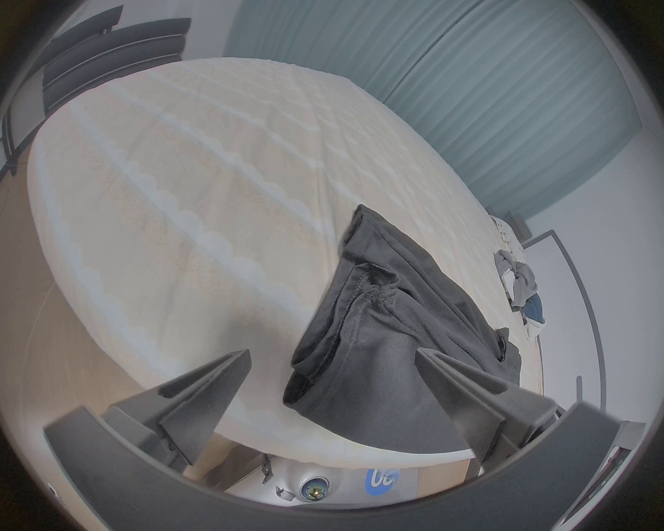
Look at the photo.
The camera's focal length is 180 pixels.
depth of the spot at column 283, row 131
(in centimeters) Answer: The depth is 20.3 centimeters.
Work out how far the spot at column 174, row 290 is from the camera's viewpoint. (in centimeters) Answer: Roughly 8.6 centimeters.
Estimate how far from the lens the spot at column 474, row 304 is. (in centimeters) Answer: Estimated at 23.1 centimeters.
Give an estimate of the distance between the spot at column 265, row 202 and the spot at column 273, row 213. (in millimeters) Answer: Just about 13 millimeters.
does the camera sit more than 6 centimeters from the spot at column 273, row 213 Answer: Yes
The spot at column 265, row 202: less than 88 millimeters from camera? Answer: No
